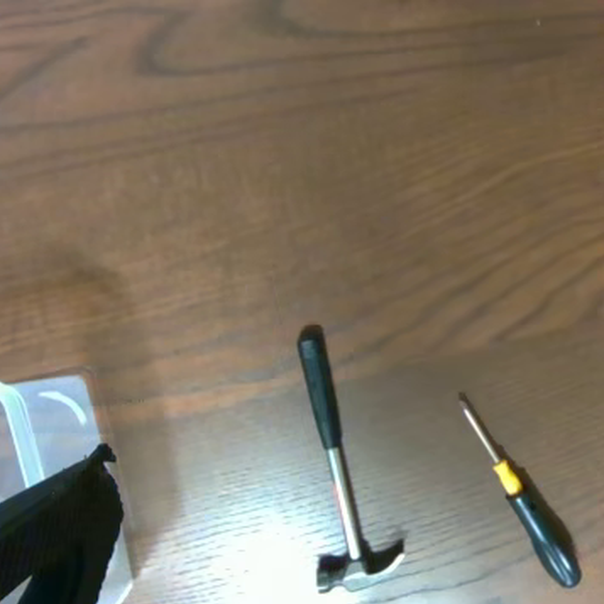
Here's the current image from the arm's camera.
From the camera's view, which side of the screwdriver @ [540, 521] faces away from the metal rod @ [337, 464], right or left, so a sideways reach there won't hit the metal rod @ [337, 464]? Right.
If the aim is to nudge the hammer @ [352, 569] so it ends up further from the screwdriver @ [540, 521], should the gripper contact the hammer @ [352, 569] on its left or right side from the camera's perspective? Right.
